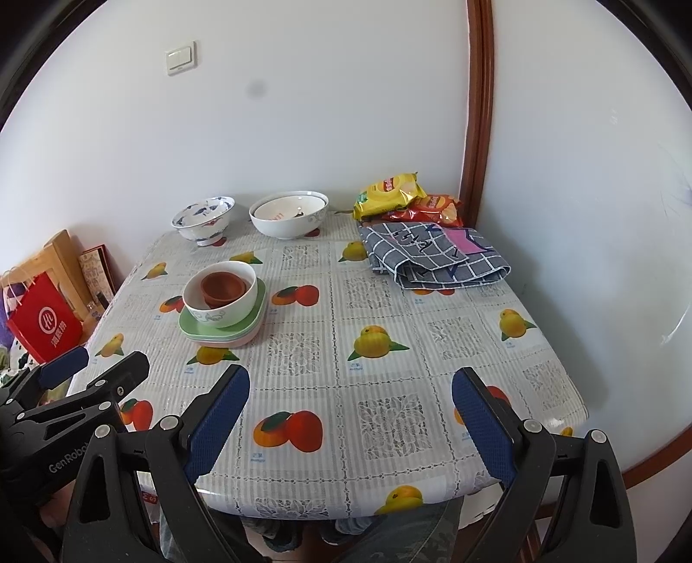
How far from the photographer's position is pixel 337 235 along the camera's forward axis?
0.621m

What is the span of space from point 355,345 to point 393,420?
0.123 m

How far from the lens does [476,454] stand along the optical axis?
0.246m

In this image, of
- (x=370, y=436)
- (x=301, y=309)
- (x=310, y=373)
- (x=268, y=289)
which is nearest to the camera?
(x=370, y=436)

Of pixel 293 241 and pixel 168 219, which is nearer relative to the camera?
pixel 293 241

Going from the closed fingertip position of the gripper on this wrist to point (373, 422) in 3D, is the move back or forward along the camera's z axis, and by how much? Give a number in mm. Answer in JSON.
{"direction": "forward", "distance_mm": 160}

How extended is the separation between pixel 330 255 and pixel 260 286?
0.186 m

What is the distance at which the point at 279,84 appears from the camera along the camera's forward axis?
0.502 meters

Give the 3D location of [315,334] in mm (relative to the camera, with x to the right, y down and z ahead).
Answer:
(-54, 59, 396)

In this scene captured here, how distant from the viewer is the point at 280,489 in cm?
22.3

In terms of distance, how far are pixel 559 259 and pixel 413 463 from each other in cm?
50.2

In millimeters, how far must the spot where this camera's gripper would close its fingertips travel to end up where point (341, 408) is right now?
202

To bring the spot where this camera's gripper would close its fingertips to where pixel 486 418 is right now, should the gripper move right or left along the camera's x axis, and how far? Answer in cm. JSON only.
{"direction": "right", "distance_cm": 4.8}

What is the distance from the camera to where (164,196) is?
0.625 metres

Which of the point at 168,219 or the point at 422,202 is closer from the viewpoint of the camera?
the point at 422,202

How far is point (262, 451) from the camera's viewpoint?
0.842ft

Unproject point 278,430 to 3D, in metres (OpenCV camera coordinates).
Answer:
(-0.087, 0.160, 0.278)

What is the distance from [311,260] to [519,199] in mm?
532

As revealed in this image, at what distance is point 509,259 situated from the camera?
0.625 meters

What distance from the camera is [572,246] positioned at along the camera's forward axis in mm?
398

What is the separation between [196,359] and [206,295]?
0.101 m

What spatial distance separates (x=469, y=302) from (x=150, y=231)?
0.933 meters

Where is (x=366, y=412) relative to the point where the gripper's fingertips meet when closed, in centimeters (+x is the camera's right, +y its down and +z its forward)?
(1.8, 10.5, 17.1)

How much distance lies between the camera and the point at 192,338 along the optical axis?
1.121 ft

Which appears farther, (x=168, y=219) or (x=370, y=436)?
(x=168, y=219)

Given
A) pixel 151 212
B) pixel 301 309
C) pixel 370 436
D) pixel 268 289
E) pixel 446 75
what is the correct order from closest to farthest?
pixel 370 436, pixel 301 309, pixel 268 289, pixel 446 75, pixel 151 212

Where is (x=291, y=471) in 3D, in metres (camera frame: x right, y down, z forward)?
(-0.066, 0.194, 0.241)
